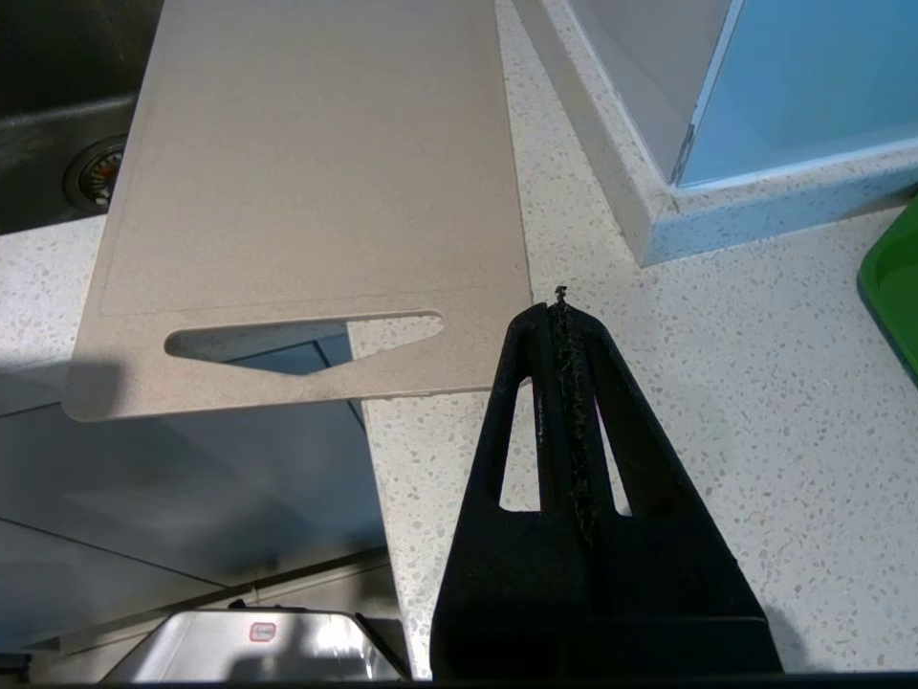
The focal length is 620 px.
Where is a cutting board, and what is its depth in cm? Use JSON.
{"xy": [313, 163], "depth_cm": 38.4}
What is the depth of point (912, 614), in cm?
27.1
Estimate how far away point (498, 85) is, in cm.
40.5
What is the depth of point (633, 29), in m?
0.30
